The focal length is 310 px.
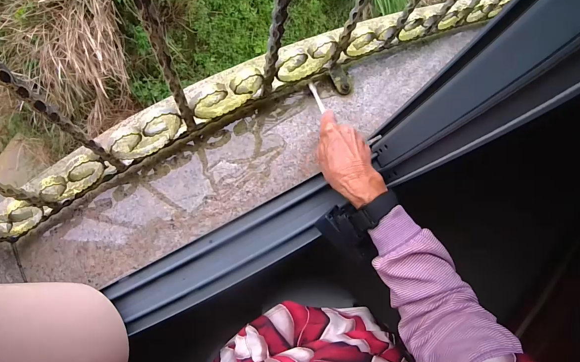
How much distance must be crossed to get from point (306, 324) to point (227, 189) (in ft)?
0.709

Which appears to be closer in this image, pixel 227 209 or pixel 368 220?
pixel 368 220

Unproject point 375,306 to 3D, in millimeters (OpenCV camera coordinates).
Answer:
(136, 197, 440)

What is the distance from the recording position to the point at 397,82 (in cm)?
52.3

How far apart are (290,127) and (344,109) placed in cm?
9.8

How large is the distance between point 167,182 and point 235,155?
0.108 metres

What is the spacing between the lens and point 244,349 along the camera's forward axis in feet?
1.115

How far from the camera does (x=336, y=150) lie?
1.171 ft

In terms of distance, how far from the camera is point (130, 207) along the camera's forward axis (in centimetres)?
40.5

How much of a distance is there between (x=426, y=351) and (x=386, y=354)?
0.052 metres

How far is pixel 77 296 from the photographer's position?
0.987 feet

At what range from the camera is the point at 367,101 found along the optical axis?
19.76 inches

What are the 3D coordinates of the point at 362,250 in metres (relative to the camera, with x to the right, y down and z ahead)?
(0.085, 0.081, 0.346)

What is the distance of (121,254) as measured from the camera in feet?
1.269

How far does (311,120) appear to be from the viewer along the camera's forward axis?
47.6cm

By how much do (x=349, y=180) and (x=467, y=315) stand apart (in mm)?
197

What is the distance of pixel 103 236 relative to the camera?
0.386 m

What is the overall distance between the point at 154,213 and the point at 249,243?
0.482ft

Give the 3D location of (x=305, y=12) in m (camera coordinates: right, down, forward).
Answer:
(0.236, -2.291, 3.695)

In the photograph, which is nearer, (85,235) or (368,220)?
(368,220)
